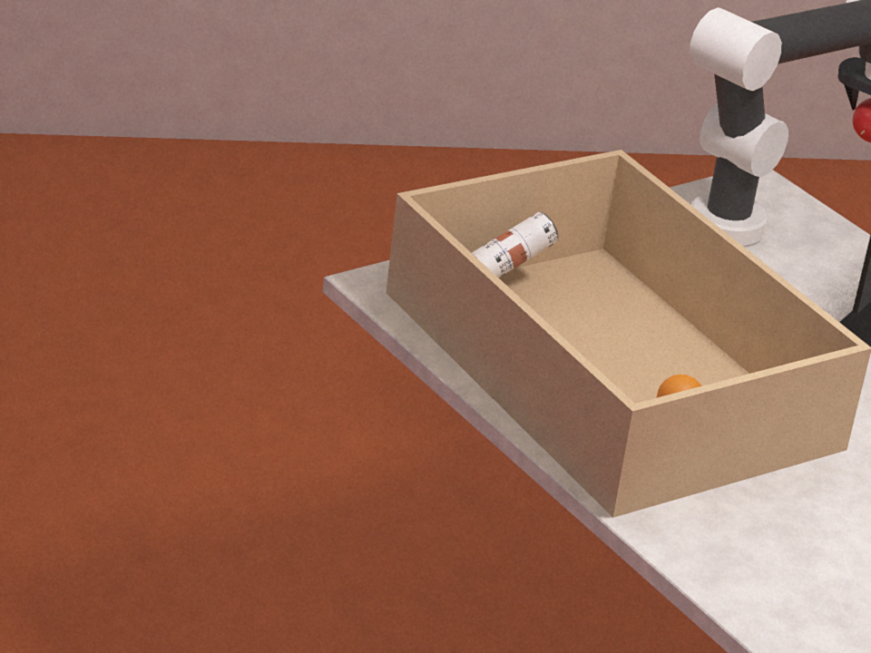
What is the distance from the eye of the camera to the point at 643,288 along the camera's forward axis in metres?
3.573

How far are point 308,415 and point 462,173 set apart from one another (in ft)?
3.822

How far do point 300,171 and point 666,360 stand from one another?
244.3 cm

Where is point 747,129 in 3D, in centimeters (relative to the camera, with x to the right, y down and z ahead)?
(48.2, -30.5, 362.0)

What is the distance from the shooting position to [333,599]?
4336 millimetres

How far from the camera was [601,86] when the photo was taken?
5877 millimetres

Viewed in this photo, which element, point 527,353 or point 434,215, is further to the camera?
point 434,215

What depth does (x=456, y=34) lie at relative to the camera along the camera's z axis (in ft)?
18.845

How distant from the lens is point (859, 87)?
3.924 m

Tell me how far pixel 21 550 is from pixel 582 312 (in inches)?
54.53

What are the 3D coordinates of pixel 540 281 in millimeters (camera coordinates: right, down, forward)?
(159, -68, 3559)

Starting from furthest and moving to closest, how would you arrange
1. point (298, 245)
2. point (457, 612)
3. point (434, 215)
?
point (298, 245) > point (457, 612) > point (434, 215)

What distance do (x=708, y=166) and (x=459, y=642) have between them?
6.806 ft

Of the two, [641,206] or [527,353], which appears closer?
[527,353]

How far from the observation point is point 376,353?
5.063 m

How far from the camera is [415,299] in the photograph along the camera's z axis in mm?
3415

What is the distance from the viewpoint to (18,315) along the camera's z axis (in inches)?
198.36
